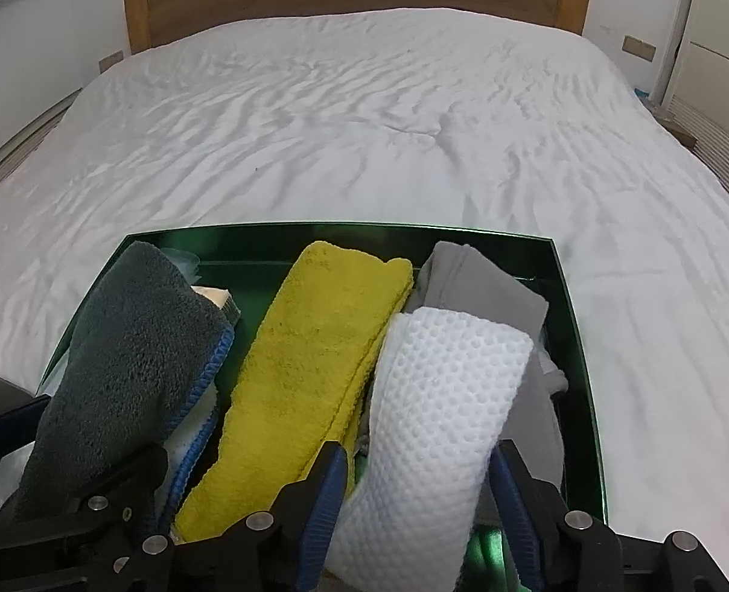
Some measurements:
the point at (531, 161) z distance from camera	317 millimeters.
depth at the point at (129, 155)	407 millimeters.
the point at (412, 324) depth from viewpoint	130 millimeters.
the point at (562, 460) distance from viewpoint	122 millimeters.
